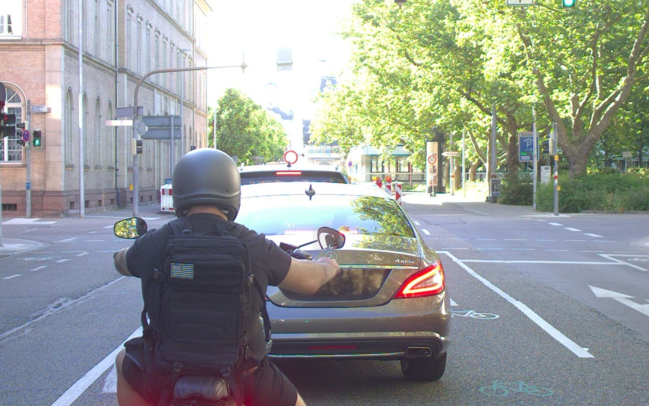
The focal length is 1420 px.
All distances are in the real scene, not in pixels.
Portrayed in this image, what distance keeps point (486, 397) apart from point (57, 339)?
5189mm

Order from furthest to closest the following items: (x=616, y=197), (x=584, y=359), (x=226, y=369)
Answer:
(x=616, y=197) > (x=584, y=359) > (x=226, y=369)

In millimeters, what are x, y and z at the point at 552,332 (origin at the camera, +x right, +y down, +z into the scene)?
(2200, 1241, 13631)

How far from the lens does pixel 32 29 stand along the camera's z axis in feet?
161

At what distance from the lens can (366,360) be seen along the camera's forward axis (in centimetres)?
924

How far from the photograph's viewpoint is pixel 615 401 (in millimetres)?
9548

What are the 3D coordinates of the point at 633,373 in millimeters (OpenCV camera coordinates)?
(2391, 1311, 10966)

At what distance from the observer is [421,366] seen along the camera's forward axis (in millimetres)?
9960

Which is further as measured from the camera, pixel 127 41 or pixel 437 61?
pixel 437 61

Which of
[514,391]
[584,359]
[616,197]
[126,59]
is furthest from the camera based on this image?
[126,59]

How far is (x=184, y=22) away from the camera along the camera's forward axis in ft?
259

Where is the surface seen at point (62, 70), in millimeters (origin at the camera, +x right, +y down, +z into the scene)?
(-8915, -4477, 48310)

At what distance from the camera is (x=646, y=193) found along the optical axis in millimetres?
53017

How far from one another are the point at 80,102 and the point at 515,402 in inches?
1683

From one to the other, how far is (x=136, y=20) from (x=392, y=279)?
52900mm

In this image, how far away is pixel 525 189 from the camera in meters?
71.4

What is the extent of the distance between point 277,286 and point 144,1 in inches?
2322

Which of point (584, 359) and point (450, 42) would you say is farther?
point (450, 42)

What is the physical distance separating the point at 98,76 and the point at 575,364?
43.8 m

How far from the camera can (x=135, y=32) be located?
6074 cm

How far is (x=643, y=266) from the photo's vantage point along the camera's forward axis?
78.9ft

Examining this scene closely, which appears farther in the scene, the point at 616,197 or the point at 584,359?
the point at 616,197

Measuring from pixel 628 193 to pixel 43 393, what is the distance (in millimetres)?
45836
